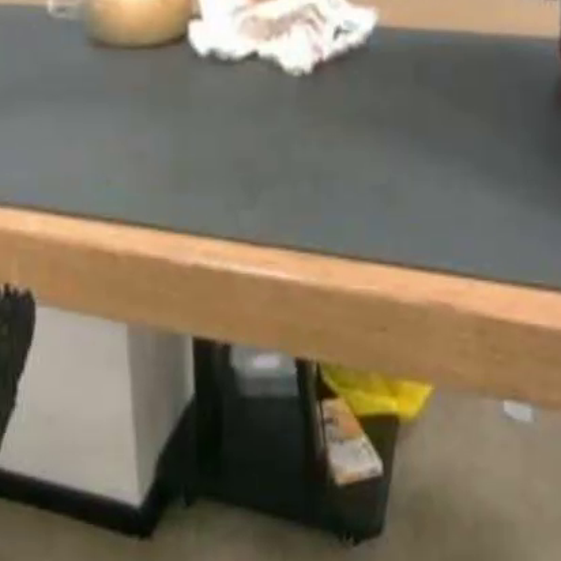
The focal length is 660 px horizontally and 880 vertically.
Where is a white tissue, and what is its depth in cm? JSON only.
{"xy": [298, 29], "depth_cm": 46.9}
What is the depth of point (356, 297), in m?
0.210
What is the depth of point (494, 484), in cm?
135.7
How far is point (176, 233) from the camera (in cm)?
24.4
